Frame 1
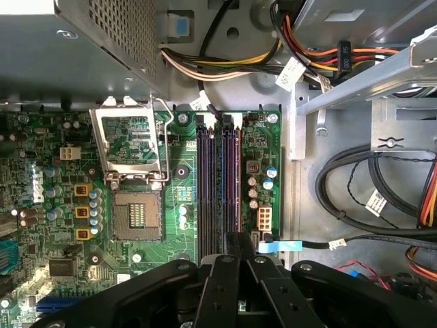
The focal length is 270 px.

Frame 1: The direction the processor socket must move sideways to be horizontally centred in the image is right.
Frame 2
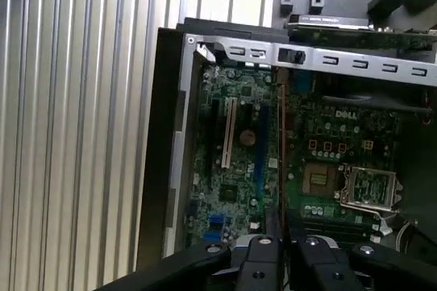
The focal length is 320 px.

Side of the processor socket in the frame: right.
